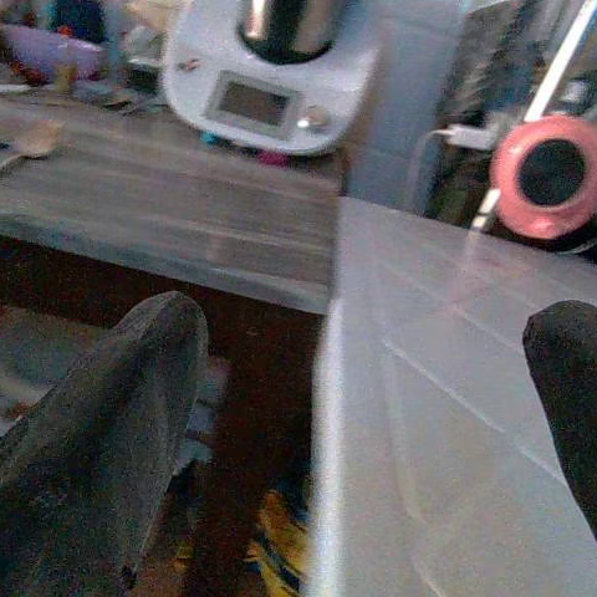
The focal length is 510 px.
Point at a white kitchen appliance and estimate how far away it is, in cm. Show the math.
Location: (269, 75)
Endpoints: (159, 78), (372, 78)
Span in the image = 372 - 159 = 213 px
Actual span ≈ 29.3 cm
Distance = focal length * actual span / span in the image = 510 * 29.3 / 213 = 70.2 cm
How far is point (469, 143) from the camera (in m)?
0.726
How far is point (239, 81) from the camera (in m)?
0.692
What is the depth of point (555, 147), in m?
0.598
